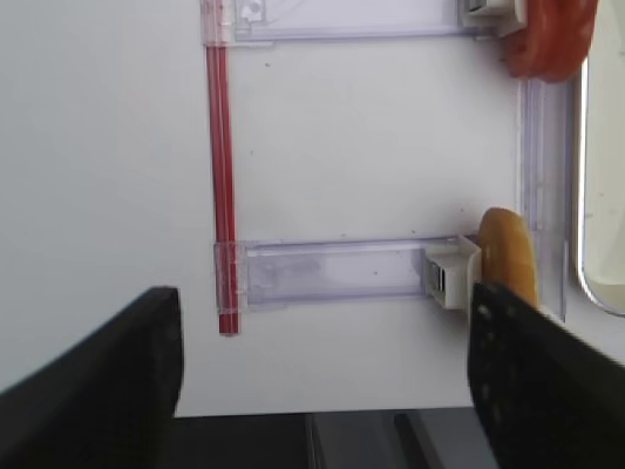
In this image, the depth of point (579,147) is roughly 291 mm.
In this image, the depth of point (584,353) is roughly 89 mm.
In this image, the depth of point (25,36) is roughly 291 mm.
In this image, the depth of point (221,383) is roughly 331 mm.
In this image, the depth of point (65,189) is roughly 308 mm.
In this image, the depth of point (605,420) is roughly 71 mm.
